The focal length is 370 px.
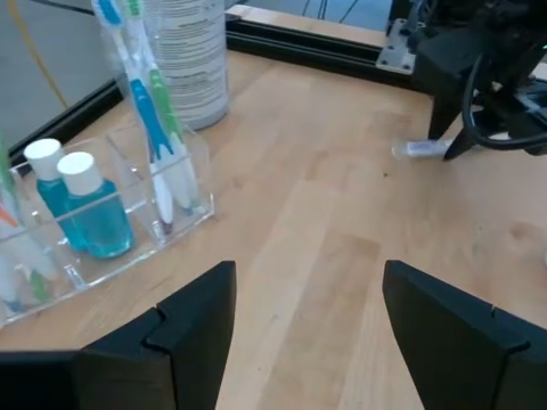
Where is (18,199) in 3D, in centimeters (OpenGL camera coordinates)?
(-17.3, 0.3, -25.0)

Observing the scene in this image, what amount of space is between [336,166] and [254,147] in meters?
0.092

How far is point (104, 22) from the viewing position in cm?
23.5

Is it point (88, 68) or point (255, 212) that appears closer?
point (255, 212)

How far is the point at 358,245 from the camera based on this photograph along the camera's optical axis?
31.7cm

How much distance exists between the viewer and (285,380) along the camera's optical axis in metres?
0.238

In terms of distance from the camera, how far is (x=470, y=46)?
0.956ft

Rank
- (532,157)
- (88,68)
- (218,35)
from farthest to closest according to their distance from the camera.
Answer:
(88,68) > (532,157) > (218,35)

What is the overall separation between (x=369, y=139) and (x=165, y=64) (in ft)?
0.761

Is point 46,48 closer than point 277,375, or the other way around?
point 277,375

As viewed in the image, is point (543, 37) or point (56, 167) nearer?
point (56, 167)

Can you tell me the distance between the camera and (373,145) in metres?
0.415

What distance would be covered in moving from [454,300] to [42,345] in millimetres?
272

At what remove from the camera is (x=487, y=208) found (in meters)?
0.351

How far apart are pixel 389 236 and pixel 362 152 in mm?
117

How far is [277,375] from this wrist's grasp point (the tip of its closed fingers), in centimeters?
16.1

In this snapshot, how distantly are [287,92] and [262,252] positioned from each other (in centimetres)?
25.8

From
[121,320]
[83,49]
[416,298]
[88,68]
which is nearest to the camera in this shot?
[416,298]

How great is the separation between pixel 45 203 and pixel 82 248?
0.150 ft

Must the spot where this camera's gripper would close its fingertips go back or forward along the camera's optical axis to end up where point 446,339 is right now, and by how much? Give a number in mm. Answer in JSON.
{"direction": "back", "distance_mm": 36}

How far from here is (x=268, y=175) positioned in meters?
0.374

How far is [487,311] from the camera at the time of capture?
0.234ft

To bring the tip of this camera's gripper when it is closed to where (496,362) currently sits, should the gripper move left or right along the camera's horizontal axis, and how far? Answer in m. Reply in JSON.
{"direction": "right", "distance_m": 0.026}

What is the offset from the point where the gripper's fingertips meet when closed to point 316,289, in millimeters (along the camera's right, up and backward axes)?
(23, -46, -177)

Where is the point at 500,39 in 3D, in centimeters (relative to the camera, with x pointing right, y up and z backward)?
(17.8, 13.0, -28.8)

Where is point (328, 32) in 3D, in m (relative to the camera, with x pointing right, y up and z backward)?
(0.090, 0.281, -0.601)

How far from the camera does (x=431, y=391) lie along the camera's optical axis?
8.0 cm
